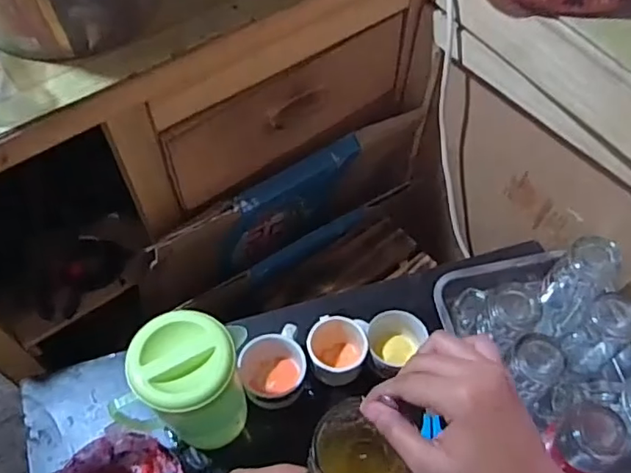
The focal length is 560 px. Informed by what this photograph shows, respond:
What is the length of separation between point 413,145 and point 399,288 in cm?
33.1

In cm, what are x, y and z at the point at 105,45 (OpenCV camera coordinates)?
(-23.6, -20.8, 68.5)

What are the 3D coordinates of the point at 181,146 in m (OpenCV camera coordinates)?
(-0.176, -0.112, 0.780)

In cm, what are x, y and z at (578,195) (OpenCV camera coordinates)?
(39.3, -5.6, 85.0)

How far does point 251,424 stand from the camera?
2.485ft

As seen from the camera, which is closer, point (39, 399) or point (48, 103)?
point (48, 103)

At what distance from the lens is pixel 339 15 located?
79.5 centimetres

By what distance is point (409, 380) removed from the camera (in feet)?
1.13

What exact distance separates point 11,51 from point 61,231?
0.27 meters

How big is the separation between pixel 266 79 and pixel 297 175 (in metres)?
0.15

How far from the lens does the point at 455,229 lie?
1.05 meters

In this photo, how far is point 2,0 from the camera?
607 millimetres

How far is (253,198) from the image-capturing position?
83.2 cm

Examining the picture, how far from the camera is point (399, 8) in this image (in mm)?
879

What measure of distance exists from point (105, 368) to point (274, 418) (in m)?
0.25

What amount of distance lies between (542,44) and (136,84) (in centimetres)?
49.8

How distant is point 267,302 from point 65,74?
455mm

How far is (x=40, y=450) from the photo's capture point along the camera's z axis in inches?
28.04

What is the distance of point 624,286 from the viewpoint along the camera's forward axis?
823 mm
